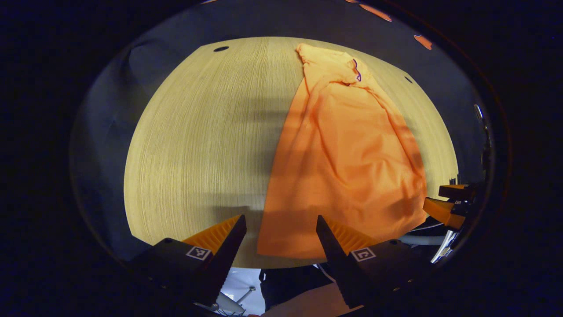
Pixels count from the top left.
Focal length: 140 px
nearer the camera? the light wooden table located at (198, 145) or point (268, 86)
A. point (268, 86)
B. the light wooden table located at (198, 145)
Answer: B.
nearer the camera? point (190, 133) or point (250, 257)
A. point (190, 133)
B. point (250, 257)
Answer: B.
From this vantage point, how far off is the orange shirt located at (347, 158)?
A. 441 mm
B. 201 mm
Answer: B.
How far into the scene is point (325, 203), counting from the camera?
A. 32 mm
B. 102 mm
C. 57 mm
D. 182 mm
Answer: D.
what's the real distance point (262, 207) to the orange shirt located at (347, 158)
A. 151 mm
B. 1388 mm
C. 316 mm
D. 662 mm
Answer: A.
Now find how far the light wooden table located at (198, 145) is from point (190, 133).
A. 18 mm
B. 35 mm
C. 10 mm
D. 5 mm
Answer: B.
